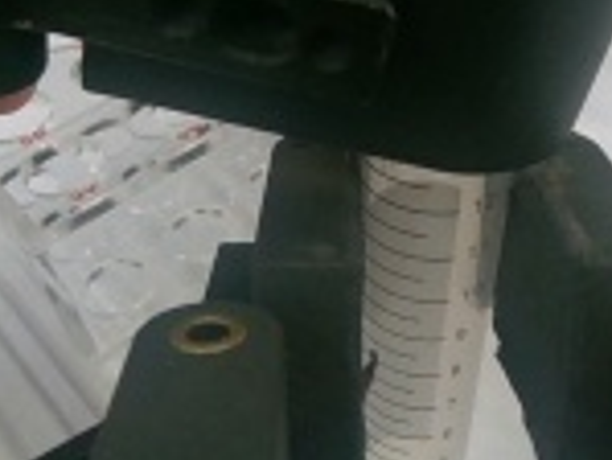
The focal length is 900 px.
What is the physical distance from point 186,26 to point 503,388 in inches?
6.61

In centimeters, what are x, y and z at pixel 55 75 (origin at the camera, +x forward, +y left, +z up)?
(21.2, 5.8, 3.6)

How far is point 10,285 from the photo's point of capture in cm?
26.2

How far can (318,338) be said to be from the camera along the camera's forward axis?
0.085 m

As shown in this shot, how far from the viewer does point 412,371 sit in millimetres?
113

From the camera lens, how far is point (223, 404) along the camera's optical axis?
72mm

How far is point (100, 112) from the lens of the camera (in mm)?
201

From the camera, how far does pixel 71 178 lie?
186 millimetres

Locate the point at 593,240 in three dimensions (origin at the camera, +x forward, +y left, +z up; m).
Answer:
(0.084, -0.028, -0.001)

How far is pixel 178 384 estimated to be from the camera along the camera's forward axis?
0.246 feet

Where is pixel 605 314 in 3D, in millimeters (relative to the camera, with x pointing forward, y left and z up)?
(83, -29, -8)

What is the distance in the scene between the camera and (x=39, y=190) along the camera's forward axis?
0.607ft

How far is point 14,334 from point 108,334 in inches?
2.28

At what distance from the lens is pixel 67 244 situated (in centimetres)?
17.7
